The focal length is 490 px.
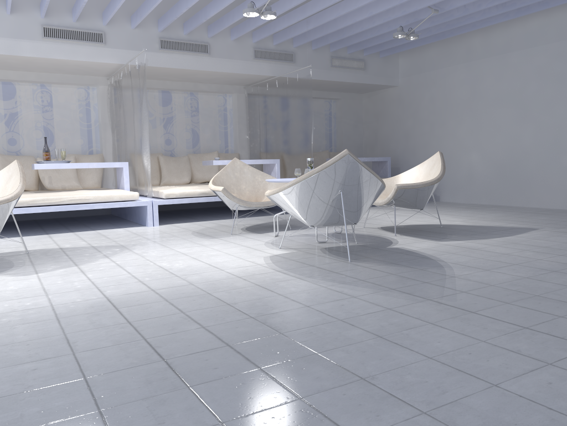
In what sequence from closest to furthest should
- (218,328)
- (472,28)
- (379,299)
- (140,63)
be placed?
(218,328), (379,299), (140,63), (472,28)

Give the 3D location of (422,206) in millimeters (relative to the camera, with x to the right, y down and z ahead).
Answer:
(1305, -60, 4603)

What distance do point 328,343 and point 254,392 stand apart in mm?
454

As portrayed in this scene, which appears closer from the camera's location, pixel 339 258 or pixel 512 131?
pixel 339 258

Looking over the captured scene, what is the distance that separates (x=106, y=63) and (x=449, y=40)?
5.14 m

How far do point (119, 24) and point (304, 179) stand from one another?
4235mm

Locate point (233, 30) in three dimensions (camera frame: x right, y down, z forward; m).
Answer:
(-0.71, -2.58, 6.93)

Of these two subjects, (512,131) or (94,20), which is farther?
(512,131)

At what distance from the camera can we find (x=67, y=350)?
182 centimetres

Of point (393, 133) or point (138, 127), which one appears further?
point (393, 133)

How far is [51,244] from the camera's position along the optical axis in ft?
14.7

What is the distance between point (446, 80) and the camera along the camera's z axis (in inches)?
308

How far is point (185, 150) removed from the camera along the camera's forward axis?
8036mm

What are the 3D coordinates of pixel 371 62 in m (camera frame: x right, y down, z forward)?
(1.50, -2.56, 8.36)

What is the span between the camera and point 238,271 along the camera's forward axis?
3.11 m

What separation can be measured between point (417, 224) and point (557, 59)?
3.13 meters

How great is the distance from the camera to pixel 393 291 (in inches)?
99.8

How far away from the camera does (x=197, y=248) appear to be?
405 cm

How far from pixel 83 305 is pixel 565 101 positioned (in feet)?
20.5

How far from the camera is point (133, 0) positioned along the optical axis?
6.30m

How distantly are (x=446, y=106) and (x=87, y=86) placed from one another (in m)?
5.53

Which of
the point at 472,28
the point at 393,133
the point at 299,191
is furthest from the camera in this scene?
the point at 393,133

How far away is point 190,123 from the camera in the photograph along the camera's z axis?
26.4ft
